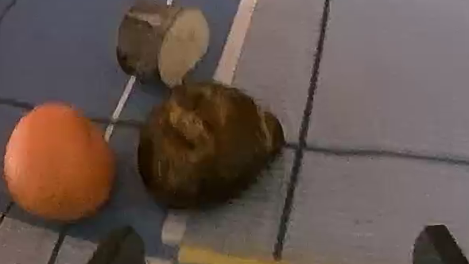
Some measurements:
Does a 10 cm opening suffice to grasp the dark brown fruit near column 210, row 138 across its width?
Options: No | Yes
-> Yes
